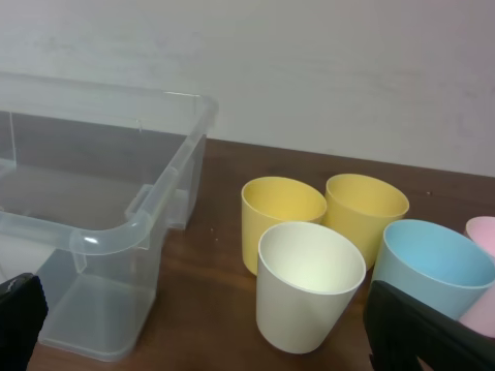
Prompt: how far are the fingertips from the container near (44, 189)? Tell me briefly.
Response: It measures 15.5 inches.

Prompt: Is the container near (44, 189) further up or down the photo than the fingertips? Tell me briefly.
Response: The container near (44, 189) is further up in the photo.

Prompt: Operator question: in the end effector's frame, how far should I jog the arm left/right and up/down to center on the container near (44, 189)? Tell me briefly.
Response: Go 8.0 inches left and 4.5 inches down.

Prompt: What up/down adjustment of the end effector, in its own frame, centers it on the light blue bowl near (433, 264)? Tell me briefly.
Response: It's 4.1 inches down.

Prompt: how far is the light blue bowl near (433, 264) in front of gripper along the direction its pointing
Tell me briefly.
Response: The light blue bowl near (433, 264) is 6.1 inches ahead.

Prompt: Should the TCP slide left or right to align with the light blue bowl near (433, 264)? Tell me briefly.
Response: The light blue bowl near (433, 264)? right.

